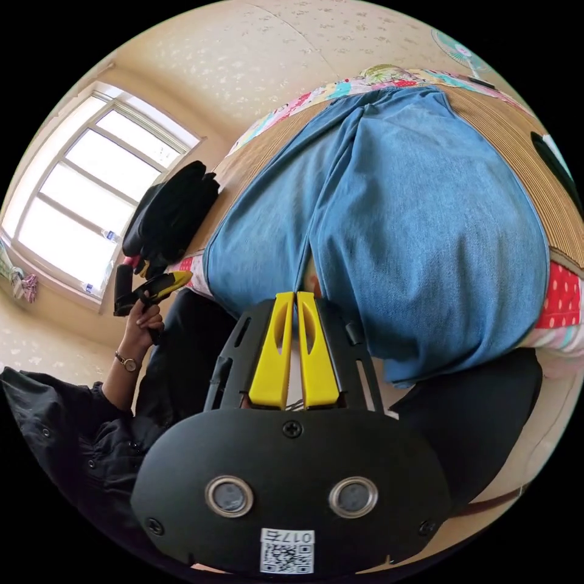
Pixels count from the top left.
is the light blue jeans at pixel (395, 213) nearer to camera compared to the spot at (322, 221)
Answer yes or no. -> yes
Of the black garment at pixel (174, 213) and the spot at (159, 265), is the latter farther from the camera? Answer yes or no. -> yes
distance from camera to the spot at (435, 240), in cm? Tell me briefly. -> The camera is separated from the spot at (435, 240) by 10.0cm.
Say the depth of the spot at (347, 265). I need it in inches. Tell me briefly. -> The spot at (347, 265) lies at roughly 5.7in from the camera.
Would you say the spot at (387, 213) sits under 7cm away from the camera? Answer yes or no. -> no
